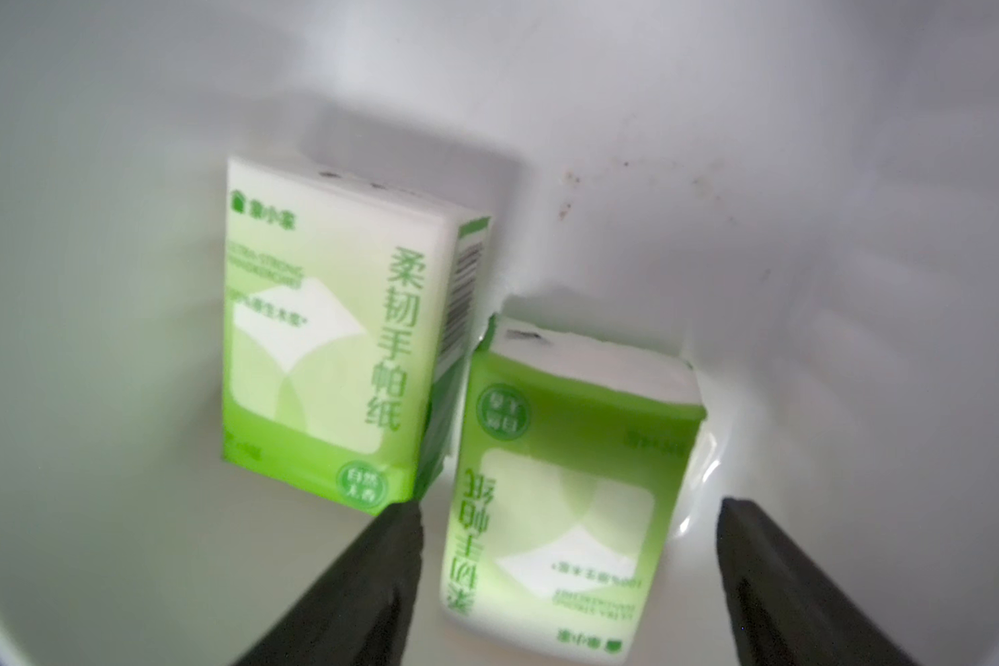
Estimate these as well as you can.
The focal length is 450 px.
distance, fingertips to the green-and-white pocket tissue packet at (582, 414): 0.022m
